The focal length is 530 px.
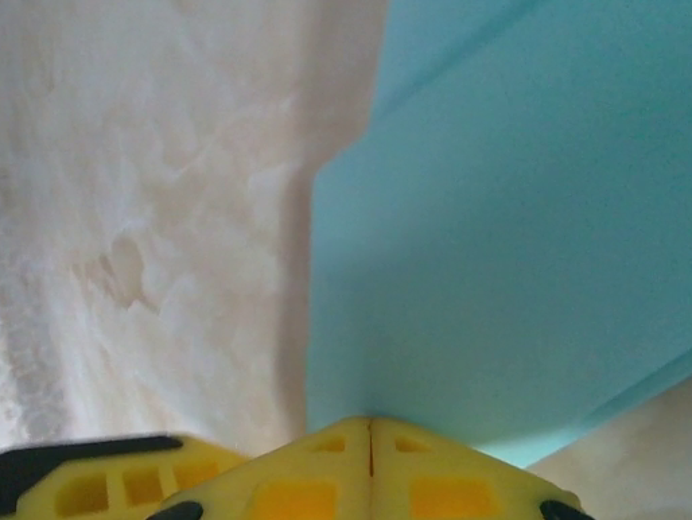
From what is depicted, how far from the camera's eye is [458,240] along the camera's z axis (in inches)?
3.13

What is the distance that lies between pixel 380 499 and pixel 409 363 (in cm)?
2.7

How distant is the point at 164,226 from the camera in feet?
0.520

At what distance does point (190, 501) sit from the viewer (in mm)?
66

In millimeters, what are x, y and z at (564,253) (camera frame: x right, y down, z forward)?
(29, -1, 70)

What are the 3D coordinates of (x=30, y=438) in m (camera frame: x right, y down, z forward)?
(-0.237, 0.134, 0.406)

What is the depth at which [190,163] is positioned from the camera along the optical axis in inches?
5.45

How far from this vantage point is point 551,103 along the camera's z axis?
66 millimetres

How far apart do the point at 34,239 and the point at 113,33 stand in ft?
0.499

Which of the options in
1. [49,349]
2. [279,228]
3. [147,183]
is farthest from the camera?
[49,349]

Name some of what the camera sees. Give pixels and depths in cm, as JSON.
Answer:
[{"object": "cyan paper", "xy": [554, 213], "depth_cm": 6.9}]

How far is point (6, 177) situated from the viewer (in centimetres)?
27.6

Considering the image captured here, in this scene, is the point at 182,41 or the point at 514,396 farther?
the point at 182,41

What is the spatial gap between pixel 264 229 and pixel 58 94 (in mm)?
126

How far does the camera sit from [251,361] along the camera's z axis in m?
0.141

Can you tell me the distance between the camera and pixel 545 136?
68 millimetres

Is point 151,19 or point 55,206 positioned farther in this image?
point 55,206

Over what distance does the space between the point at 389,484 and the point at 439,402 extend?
0.022 m
